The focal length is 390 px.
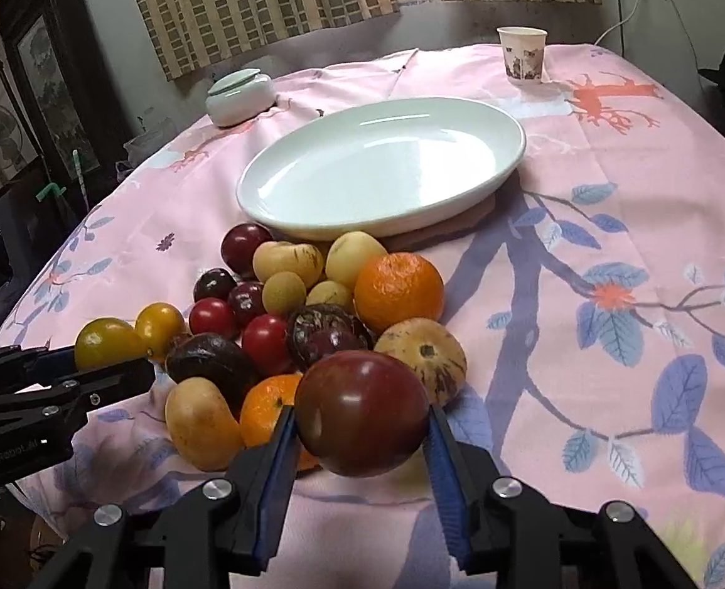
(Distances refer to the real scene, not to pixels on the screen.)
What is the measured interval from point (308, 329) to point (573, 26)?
129.9 cm

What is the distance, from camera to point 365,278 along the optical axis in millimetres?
200

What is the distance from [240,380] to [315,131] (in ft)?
1.043

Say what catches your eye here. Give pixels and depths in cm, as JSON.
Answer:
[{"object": "dark red tomato", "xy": [363, 412], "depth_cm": 10.0}]

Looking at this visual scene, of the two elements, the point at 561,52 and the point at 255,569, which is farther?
the point at 561,52

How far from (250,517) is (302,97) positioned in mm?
709

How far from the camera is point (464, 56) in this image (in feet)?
2.022

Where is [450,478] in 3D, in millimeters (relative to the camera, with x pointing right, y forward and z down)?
(21, 83, 43)

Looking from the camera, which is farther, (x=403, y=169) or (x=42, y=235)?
(x=42, y=235)

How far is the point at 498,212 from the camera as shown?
267 mm

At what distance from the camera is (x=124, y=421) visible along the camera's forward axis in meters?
0.199

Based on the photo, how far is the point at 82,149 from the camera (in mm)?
1375

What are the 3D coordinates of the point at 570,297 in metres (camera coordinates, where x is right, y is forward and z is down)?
(0.115, 0.193, 0.000)

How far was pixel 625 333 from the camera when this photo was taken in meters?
0.163

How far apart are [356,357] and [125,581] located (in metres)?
0.088

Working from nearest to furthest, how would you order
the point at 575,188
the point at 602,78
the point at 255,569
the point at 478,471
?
1. the point at 255,569
2. the point at 478,471
3. the point at 575,188
4. the point at 602,78

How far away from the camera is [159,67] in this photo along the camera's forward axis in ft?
4.218

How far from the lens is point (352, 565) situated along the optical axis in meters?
0.107
